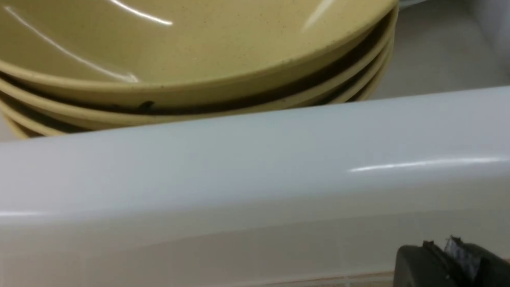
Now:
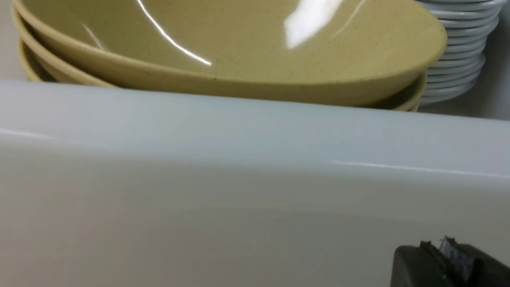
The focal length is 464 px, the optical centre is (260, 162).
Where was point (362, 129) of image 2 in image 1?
[308, 134]
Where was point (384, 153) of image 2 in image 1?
[331, 160]
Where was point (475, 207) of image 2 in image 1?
[429, 194]
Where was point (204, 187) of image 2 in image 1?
[163, 223]
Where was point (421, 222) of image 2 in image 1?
[380, 212]
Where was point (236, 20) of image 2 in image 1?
out of view
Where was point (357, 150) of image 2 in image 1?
[304, 162]
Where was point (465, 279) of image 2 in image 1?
on the gripper
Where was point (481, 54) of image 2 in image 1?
out of view
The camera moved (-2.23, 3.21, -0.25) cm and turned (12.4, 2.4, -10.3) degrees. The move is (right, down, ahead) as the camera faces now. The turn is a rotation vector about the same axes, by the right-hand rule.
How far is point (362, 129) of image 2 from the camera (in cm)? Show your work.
Match in image 1: (308, 134)
Lens distortion: small
Without the rotation = (308, 134) rotated by (-12.4, -2.4, 10.3) degrees = (284, 242)
Disparity in y = 242 - 129 = 113 px
Pixels from centre = 242 - 162 = 80 px
Depth = (focal length * move down - pixels from centre * move ahead) / disparity = (464 * 3.21 - 80 * (-0.25)) / 113 = (1489.44 - (-20)) / 113 = 1509.44 / 113 = 13.4 cm
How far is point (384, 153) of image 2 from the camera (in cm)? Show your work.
Match in image 1: (331, 160)
Lens distortion: small
Without the rotation = (331, 160) rotated by (-12.4, -2.4, 10.3) degrees = (303, 273)
Disparity in y = 273 - 153 = 120 px
Pixels from centre = 273 - 162 = 111 px
Depth = (focal length * move down - pixels from centre * move ahead) / disparity = (464 * 3.21 - 111 * (-0.25)) / 120 = (1489.44 - (-27.75)) / 120 = 1517.19 / 120 = 12.6 cm
